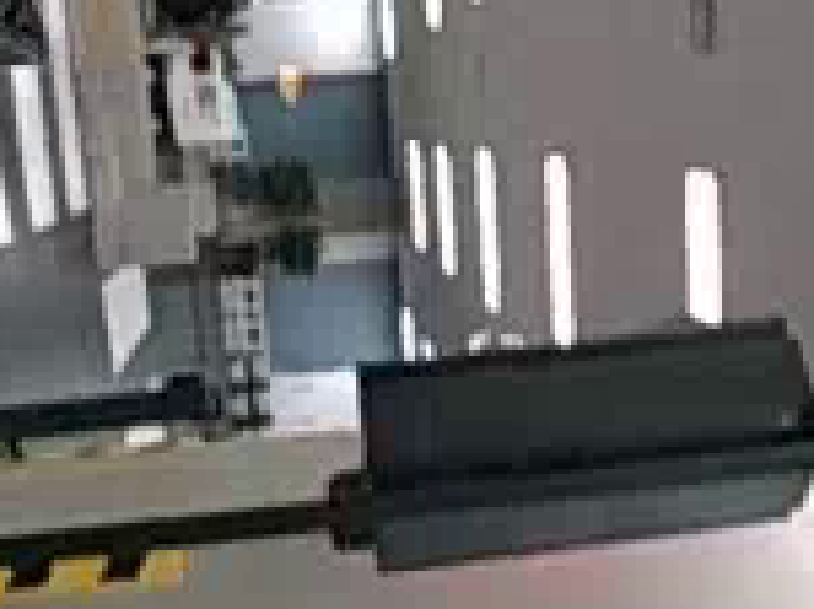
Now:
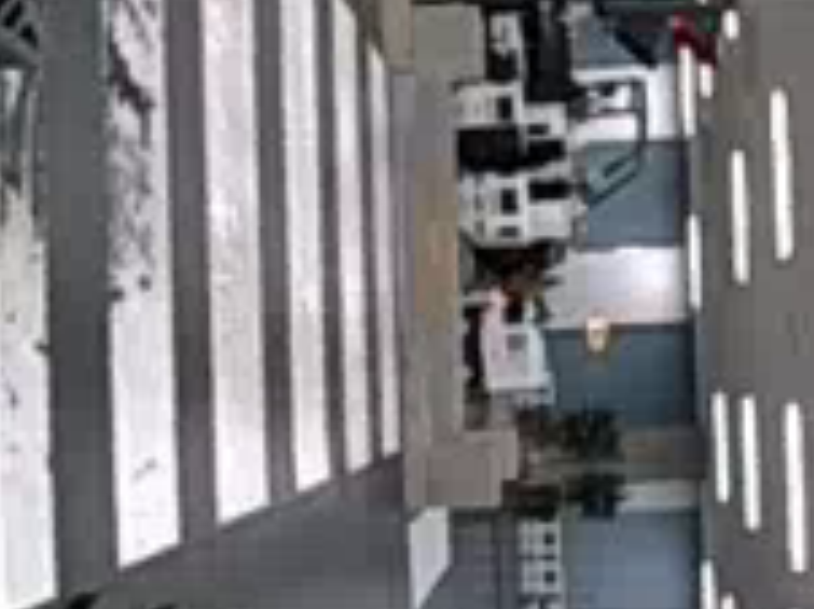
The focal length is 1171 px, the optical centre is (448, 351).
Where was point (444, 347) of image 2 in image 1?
[129, 99]
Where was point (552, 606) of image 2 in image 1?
[257, 362]
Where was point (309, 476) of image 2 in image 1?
out of view
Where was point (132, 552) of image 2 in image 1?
out of view
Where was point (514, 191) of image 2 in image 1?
out of view
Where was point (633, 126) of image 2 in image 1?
out of view
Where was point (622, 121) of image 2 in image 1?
out of view
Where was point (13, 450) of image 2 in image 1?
out of view
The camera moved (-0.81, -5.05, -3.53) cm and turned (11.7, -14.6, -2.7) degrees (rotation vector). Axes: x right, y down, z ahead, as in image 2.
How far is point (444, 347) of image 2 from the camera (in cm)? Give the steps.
In image 1: (129, 99)
Lens distortion: small
Corrected for the turn = (129, 99) rotated by (-11.7, 14.6, 2.7) degrees = (445, 340)
Parallax in y = 340 − 347 = -7 px, too small to triangulate
Estimated depth ≈ 750.7 cm
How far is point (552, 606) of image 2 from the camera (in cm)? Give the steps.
In image 1: (257, 362)
Lens distortion: small
Corrected for the turn = (257, 362) rotated by (-11.7, 14.6, 2.7) degrees = (551, 603)
Parallax in y = 603 − 606 = -3 px, too small to triangulate
Estimated depth ≈ 1196.5 cm
